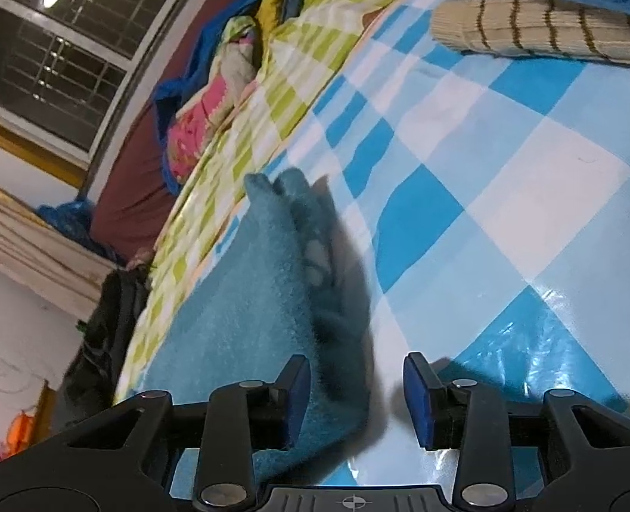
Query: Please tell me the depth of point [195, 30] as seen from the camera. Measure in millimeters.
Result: The camera is 1811 millimeters from point [195, 30].
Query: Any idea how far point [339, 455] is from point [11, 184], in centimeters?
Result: Roughly 273 centimeters in a straight line.
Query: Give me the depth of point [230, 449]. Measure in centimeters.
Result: I'd say 7 centimeters.
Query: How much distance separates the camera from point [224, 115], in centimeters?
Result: I'd estimate 160 centimeters.
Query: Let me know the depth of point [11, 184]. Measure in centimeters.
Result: Roughly 216 centimeters from the viewpoint.
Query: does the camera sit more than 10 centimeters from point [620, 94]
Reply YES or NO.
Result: YES
